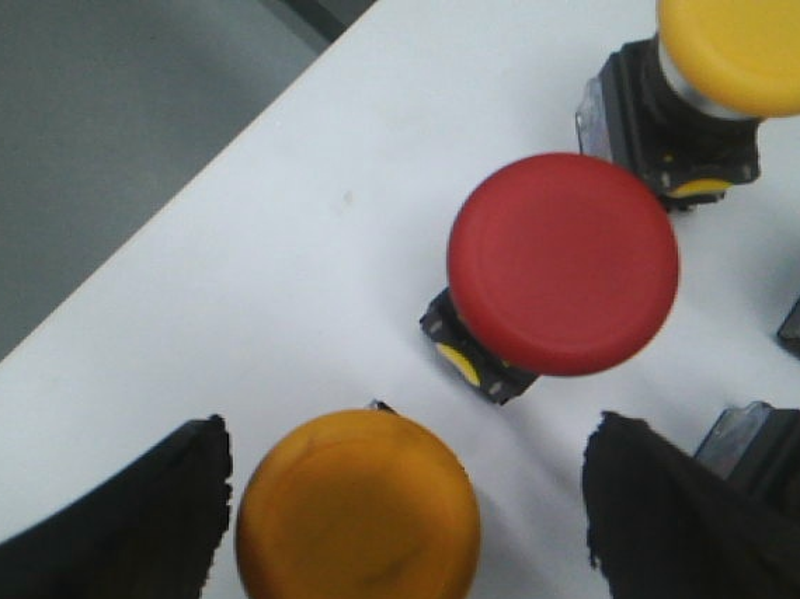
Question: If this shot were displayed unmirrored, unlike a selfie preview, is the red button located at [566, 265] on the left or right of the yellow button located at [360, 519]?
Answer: right

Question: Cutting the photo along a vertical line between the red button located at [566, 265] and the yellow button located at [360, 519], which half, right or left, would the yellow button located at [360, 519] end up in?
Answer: left

